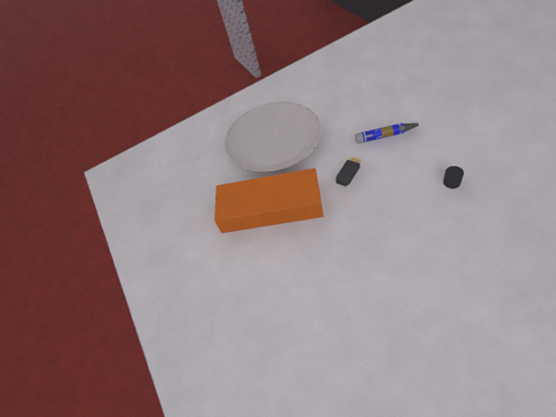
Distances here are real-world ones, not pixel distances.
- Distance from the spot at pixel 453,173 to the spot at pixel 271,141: 26 cm
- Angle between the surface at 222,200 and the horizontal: 0 degrees
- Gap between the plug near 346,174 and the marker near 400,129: 3 cm
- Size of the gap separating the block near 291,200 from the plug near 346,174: 2 cm
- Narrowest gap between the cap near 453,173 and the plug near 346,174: 11 cm
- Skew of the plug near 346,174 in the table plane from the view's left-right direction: 57 degrees
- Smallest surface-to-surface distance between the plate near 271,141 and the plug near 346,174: 5 cm
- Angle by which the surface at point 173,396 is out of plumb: 90 degrees
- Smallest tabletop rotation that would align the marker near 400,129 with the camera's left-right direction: 8 degrees
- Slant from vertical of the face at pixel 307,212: 0 degrees
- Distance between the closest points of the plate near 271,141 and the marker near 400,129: 5 cm
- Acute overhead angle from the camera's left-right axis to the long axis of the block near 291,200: 4 degrees
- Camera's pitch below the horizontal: 52 degrees
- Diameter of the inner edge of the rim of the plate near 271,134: 15 cm
